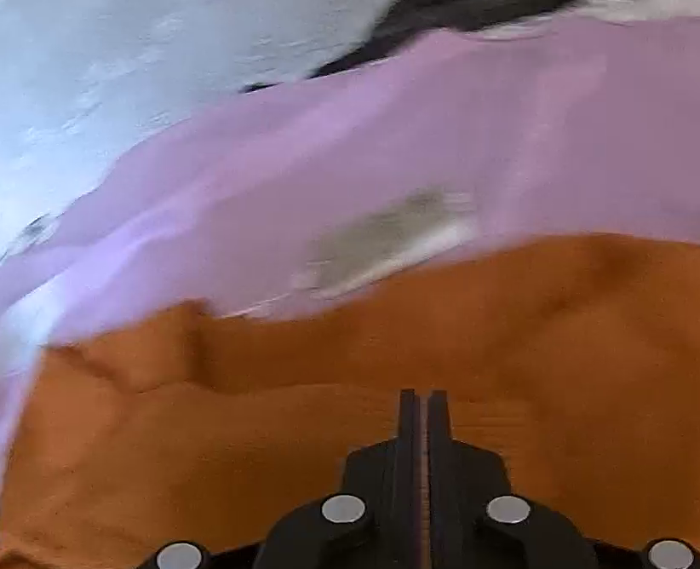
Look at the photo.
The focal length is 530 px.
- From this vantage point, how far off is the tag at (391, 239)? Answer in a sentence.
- The tag at (391, 239) appears at a camera distance of 26.6 centimetres.
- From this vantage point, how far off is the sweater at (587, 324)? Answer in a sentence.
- The sweater at (587, 324) appears at a camera distance of 14.6 centimetres.
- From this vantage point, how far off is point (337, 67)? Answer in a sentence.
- Point (337, 67) appears at a camera distance of 55.6 centimetres.
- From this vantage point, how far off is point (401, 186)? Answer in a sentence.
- Point (401, 186) appears at a camera distance of 29.6 centimetres.
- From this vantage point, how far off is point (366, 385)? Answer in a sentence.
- Point (366, 385) appears at a camera distance of 18.9 centimetres.
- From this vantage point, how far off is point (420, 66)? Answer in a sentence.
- Point (420, 66) appears at a camera distance of 36.5 centimetres.
